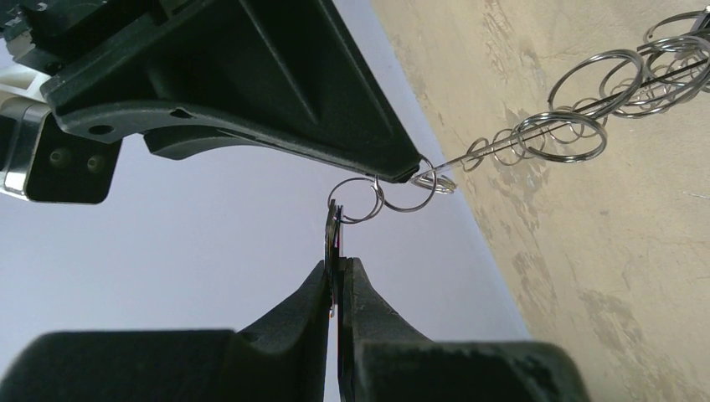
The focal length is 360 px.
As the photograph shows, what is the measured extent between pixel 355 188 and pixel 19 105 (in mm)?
587

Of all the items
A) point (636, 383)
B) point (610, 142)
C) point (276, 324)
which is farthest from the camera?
point (636, 383)

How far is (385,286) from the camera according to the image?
2.243 ft

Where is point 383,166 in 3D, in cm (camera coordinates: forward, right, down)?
(11.9, 0.7, -1.3)

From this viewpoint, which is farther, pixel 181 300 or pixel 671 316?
pixel 181 300

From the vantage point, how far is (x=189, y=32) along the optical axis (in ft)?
0.39

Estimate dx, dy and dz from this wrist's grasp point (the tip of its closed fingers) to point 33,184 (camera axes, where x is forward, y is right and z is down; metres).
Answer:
(0.004, -0.132, -0.033)

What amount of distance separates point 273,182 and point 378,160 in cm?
59.6

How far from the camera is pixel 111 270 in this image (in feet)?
2.06

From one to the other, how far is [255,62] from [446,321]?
641 mm

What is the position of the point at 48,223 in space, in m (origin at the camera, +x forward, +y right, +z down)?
(0.630, -0.554, 0.034)

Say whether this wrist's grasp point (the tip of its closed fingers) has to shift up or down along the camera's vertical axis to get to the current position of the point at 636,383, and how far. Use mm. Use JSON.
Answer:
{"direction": "down", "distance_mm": 171}

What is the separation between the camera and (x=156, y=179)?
66.3cm

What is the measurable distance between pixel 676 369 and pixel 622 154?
0.680ft

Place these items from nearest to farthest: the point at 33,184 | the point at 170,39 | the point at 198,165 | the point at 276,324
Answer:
1. the point at 276,324
2. the point at 170,39
3. the point at 33,184
4. the point at 198,165

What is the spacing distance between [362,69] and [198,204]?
626 mm

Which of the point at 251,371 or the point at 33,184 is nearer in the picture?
the point at 251,371

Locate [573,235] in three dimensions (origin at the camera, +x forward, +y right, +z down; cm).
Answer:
(39.1, 23.3, 3.5)

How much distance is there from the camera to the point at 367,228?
70.3 centimetres

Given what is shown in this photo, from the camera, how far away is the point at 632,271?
32.5 centimetres

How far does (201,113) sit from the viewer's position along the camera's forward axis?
11.9 centimetres

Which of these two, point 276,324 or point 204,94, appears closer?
point 276,324

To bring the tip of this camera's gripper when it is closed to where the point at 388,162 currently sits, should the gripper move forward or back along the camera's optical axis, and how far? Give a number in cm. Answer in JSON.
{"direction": "back", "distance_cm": 2.9}

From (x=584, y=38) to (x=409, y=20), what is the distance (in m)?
0.36

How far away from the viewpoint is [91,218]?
0.64 metres

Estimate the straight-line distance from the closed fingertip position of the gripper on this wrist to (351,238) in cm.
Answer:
55.2

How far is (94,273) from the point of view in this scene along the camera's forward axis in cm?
62.3
